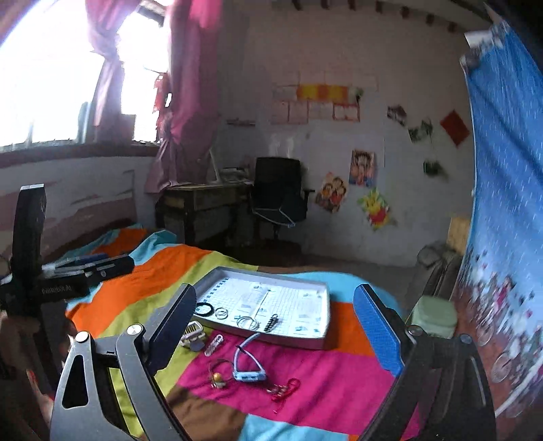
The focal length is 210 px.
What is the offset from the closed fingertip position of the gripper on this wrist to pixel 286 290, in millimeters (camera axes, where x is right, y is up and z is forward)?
(38, -146, 467)

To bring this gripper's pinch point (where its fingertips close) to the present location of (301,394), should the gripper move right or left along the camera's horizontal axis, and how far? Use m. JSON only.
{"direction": "right", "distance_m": 0.050}

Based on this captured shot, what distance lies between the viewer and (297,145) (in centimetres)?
208.7

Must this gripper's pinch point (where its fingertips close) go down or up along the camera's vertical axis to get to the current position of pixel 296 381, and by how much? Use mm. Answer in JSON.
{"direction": "down", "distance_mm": 246}

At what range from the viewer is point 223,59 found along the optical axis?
1965mm

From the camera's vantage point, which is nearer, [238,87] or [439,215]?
[439,215]

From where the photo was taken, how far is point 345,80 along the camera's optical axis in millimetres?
1732

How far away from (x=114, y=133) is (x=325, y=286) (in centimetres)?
135.2

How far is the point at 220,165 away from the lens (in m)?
2.370

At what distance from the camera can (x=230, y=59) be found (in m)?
2.029

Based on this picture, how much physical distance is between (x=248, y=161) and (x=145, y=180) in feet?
4.270

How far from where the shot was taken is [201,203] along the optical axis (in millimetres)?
1344

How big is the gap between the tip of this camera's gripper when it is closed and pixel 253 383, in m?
0.305

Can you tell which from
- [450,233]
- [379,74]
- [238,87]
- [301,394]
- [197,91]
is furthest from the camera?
[238,87]

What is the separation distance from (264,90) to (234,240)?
1.801 meters

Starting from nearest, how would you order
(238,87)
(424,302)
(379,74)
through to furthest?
(424,302) < (379,74) < (238,87)

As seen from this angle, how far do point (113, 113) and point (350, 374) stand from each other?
149.2cm

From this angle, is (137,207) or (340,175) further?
(340,175)

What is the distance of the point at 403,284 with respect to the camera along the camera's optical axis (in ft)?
5.397

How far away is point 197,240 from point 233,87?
1.899 m

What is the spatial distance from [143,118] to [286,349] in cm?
163.5

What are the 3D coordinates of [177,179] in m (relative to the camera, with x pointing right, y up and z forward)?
(-0.709, 0.368, 1.409)

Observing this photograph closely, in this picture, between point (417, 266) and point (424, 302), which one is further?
point (417, 266)

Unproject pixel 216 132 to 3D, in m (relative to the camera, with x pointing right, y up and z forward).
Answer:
(-0.532, 0.898, 1.749)

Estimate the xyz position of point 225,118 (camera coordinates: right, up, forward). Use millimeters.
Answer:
(-577, 1343, 2235)

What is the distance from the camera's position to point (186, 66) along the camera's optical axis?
120.4 centimetres

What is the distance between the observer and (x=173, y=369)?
0.297 m
